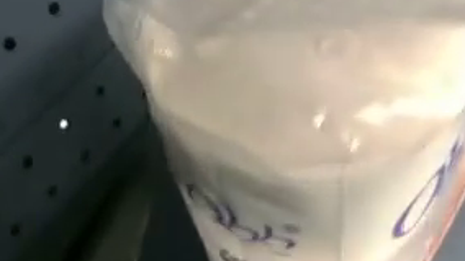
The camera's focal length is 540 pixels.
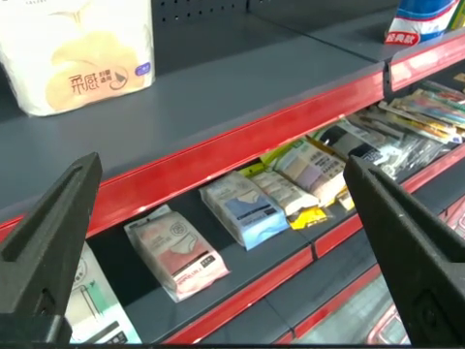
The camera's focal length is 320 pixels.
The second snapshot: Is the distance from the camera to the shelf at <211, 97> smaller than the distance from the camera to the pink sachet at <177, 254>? yes
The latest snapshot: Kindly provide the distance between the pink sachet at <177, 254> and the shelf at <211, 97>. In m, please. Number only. 0.39
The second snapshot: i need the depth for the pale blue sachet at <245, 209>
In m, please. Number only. 0.74
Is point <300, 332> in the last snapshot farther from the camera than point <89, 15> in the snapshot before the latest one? yes
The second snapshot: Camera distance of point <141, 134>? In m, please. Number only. 0.32
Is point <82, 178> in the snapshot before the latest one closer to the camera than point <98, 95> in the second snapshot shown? yes
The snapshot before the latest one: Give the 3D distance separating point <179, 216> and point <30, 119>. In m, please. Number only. 0.08
